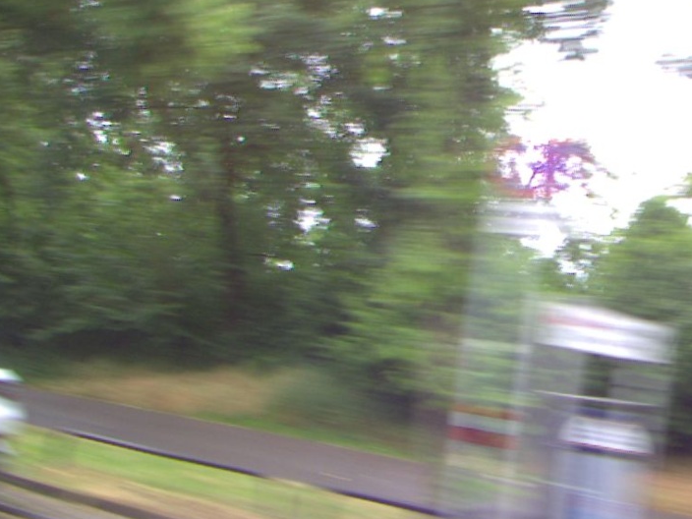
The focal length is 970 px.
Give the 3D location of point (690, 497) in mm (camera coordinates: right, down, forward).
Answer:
(4205, 2784, 11234)

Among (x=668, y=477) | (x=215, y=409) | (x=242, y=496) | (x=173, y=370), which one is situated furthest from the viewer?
(x=173, y=370)

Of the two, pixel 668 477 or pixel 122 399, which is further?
pixel 122 399

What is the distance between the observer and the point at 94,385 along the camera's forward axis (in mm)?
18782

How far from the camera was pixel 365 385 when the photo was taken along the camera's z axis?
56.2ft

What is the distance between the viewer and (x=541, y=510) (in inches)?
252

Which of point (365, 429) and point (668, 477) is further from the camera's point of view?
point (365, 429)

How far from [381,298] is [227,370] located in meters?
4.61

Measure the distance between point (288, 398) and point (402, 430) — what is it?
240 cm

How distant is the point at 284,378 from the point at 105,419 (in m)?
3.09

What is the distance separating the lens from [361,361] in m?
15.3

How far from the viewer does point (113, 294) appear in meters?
20.3

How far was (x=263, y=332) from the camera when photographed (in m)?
20.0

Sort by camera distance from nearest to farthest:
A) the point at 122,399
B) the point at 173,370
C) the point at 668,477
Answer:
1. the point at 668,477
2. the point at 122,399
3. the point at 173,370

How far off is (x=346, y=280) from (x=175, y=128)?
4123 millimetres

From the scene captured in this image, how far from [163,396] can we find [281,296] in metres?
3.54

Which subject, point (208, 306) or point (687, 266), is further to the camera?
point (208, 306)

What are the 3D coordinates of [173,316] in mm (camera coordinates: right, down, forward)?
(-3256, 1092, 19646)

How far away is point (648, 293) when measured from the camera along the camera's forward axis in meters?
12.6

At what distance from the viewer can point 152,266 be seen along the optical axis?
850 inches

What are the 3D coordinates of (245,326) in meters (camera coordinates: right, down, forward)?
(-2.00, 1.35, 20.54)

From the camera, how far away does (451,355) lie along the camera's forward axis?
7.96 m

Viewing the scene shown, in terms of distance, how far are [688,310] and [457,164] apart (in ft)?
17.8
